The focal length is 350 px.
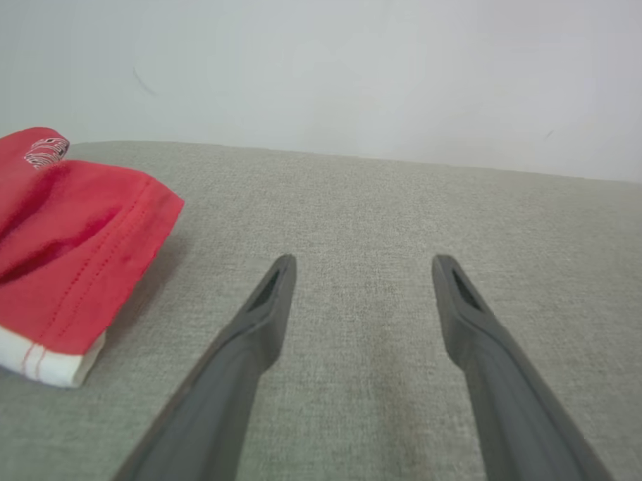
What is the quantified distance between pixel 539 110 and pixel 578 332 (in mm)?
408

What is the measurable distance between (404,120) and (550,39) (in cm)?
20.3

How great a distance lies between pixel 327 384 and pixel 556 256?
0.502 ft

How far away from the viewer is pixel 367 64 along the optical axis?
1.371 feet

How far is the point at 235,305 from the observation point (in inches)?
6.07

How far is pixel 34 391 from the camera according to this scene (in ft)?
0.408

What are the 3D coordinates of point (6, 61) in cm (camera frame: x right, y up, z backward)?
(-39.3, 22.4, -43.9)

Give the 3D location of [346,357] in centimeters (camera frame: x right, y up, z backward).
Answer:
(1.0, -4.5, -13.4)

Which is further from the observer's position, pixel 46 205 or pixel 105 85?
pixel 105 85

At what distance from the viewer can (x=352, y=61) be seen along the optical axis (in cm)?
41.7

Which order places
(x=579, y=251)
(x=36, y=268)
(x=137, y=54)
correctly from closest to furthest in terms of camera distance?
(x=36, y=268) → (x=579, y=251) → (x=137, y=54)

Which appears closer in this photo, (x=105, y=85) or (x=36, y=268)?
(x=36, y=268)

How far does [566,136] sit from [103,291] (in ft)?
1.837

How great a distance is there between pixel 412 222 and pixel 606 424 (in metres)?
0.134

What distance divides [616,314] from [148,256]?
21.2 cm

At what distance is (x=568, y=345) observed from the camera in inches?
5.41

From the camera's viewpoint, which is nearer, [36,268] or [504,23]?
[36,268]

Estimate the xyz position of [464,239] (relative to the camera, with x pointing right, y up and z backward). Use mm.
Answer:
(85, 0, -197)

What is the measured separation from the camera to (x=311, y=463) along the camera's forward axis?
10.6 cm

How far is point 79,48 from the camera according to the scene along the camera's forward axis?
427 mm

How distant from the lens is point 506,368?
0.063 metres

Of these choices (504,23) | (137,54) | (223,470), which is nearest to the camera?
(223,470)

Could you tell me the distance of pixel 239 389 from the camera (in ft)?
0.239
